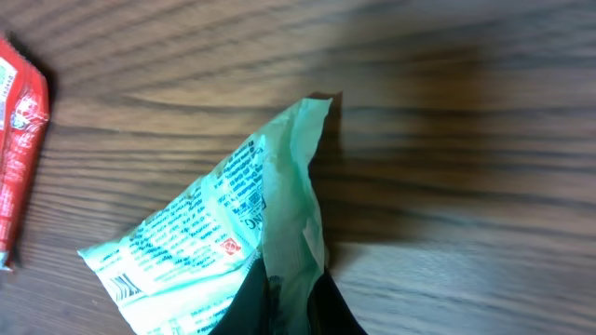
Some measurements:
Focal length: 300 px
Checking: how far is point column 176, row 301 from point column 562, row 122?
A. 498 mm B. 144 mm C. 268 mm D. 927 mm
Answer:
B
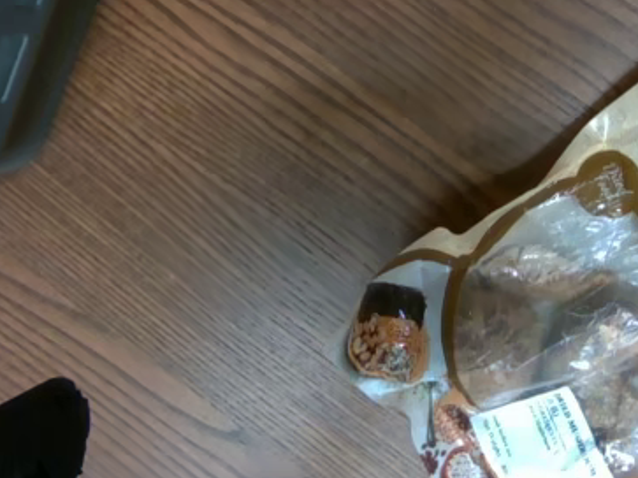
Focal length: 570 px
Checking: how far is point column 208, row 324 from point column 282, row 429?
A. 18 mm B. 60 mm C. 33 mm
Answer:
B
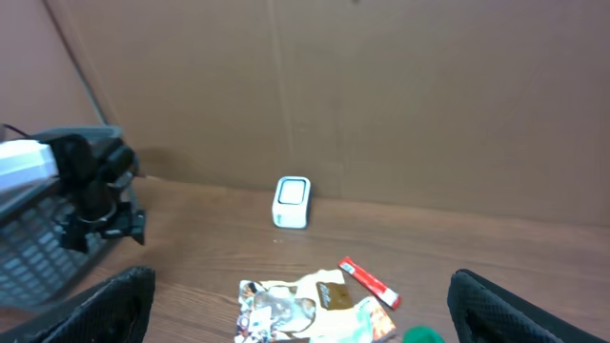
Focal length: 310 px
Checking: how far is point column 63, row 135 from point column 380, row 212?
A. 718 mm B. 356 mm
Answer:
A
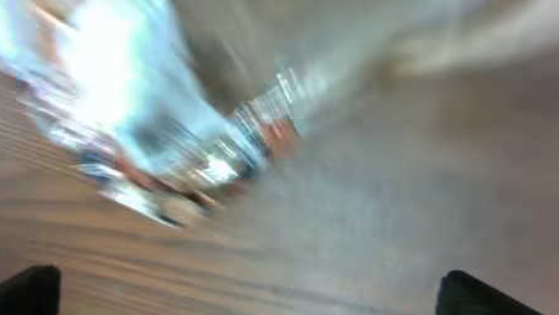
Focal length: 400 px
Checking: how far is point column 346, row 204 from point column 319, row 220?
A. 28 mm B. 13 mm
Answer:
B
